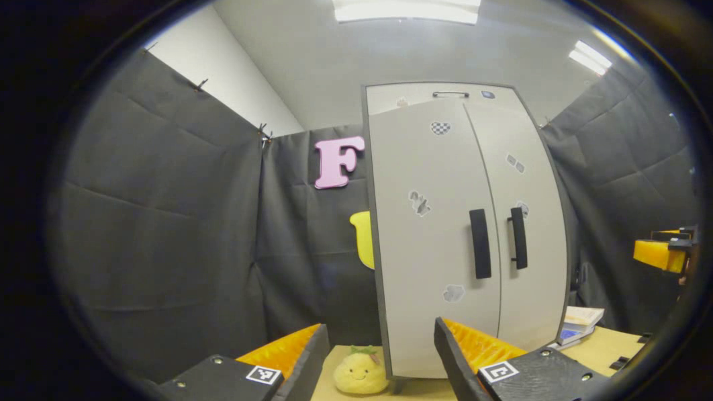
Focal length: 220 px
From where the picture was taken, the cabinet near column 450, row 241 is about 46.7cm away.
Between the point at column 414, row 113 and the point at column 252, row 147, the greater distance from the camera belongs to the point at column 252, row 147.
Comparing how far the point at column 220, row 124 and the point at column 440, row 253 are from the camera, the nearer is the point at column 440, row 253.
